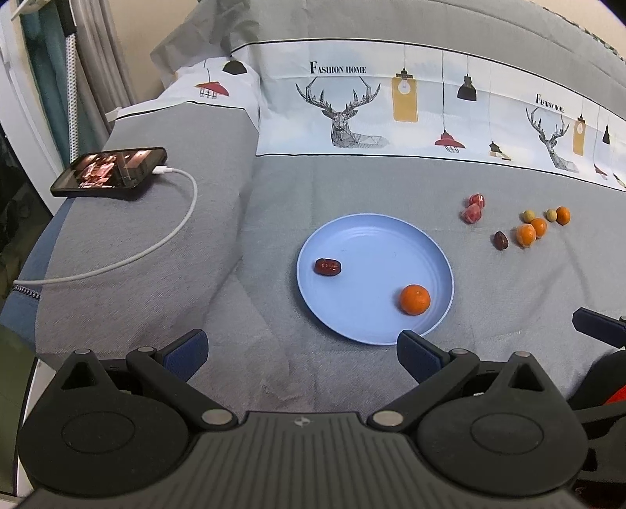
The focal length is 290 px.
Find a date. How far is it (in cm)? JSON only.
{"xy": [324, 266], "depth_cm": 35.6}
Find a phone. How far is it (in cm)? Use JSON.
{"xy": [112, 174], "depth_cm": 25.3}
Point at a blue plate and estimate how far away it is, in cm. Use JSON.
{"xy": [383, 255], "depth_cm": 37.9}
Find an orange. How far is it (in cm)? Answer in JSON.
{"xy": [414, 297], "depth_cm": 31.3}
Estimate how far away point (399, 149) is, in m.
0.552
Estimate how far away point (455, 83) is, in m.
0.523
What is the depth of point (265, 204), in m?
0.456
